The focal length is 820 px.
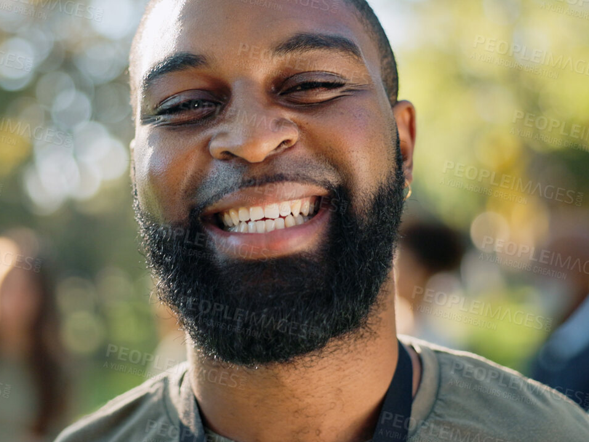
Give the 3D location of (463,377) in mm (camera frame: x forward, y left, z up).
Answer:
(2087, -425, -392)

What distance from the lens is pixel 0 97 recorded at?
20.4 meters

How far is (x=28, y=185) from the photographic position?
884 inches

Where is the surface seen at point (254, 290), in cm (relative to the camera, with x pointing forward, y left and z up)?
(184, 9, -16)

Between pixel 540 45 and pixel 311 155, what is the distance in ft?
57.4

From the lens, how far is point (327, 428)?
1.92 metres

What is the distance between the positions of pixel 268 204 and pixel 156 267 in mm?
363

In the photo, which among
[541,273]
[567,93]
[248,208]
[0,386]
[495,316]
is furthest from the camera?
[495,316]

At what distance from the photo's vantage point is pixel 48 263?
18.0 ft

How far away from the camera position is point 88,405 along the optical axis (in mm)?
13431

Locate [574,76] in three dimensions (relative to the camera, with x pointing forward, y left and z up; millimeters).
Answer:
(19065, -6425, 3330)

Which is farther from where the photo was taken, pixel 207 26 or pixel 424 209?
pixel 424 209

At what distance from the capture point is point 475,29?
19470 millimetres

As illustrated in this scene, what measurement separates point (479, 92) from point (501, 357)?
8441 millimetres

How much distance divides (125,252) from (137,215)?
26.5 m

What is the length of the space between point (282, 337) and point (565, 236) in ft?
14.3

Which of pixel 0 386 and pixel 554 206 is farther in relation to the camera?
pixel 554 206

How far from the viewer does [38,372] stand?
518 centimetres

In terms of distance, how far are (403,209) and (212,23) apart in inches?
26.2

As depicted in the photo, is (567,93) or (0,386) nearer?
(0,386)

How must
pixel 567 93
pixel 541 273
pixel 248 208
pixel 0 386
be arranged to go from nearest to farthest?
pixel 248 208
pixel 0 386
pixel 541 273
pixel 567 93

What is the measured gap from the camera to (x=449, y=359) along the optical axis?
2151mm

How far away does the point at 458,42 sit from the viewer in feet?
66.9
